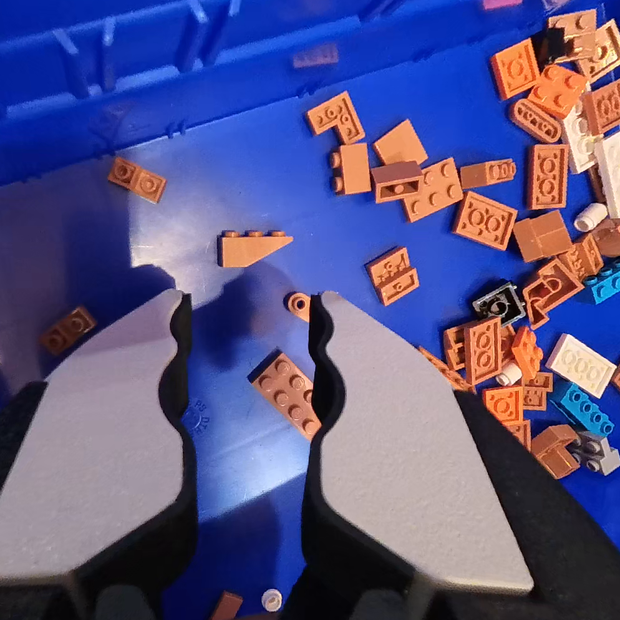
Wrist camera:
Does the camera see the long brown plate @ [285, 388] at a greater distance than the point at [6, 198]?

yep

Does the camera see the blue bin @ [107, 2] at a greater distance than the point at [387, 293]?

nope

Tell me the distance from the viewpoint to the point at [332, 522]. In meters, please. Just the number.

0.070

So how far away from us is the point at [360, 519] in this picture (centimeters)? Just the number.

7.0

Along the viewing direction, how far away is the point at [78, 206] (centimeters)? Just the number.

15.0

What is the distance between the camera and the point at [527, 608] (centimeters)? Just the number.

6.3

